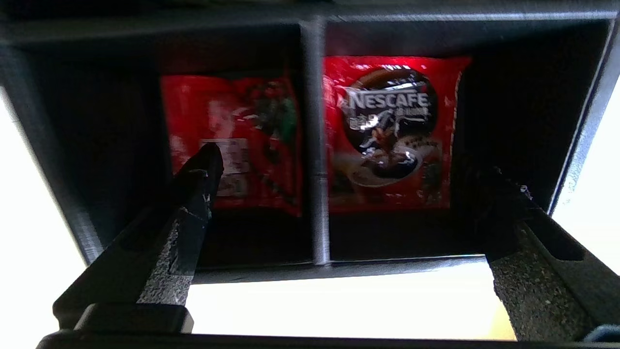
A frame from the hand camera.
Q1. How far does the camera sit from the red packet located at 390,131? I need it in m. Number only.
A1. 0.14

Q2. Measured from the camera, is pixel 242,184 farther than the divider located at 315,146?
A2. Yes

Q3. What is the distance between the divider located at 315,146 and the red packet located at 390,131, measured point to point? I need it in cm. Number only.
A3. 6

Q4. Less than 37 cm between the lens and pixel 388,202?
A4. Yes

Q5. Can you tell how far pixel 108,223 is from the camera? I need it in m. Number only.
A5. 0.11

